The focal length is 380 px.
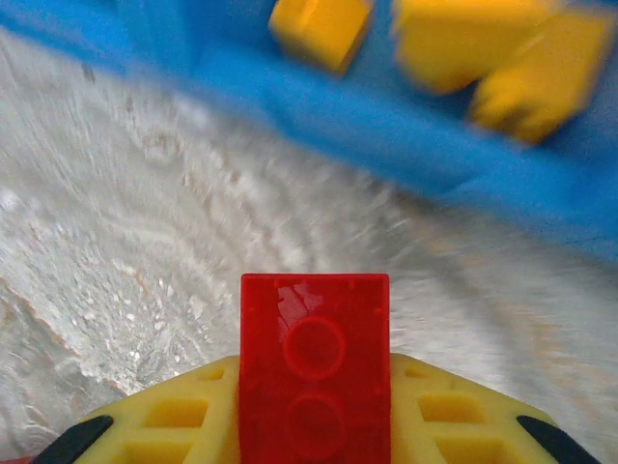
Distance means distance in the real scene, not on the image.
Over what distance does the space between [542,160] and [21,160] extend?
24.8 centimetres

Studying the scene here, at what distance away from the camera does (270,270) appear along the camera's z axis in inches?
6.91

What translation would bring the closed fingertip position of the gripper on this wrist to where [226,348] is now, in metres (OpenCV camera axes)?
(-0.040, 0.018, 0.081)

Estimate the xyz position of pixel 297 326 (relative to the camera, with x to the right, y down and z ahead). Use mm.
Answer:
(-3, 20, 79)

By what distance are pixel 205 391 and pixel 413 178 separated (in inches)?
3.91

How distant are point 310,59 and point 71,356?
0.606 ft

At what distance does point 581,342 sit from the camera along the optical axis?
5.93 inches

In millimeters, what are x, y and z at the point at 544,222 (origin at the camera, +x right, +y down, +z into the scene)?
(76, -3, 121)

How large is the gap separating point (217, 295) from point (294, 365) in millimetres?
109

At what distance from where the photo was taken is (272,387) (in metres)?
0.078

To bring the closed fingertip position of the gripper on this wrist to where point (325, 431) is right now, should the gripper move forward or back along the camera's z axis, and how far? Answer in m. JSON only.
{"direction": "back", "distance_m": 0.018}

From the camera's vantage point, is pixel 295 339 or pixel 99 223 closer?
pixel 295 339

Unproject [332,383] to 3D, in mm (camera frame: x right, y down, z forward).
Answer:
(5, 31, 77)

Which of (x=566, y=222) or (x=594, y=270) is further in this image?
(x=594, y=270)

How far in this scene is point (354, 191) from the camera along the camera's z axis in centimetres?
17.4

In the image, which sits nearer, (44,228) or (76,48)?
(76,48)

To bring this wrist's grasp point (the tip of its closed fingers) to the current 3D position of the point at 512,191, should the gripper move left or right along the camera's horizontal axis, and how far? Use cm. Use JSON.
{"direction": "right", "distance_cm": 5.8}

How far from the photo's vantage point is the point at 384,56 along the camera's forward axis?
175 mm

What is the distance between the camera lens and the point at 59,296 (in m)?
0.192

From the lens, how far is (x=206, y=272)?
18.1 cm

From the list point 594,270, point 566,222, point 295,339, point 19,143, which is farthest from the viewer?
point 19,143

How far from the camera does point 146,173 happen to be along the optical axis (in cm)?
19.2

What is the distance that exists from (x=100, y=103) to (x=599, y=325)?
0.259m

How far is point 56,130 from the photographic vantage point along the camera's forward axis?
0.205m

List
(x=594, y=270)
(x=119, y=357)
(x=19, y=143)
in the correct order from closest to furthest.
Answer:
(x=594, y=270) < (x=119, y=357) < (x=19, y=143)

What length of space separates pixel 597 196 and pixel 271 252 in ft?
0.405

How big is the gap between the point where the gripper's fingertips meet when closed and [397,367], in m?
0.022
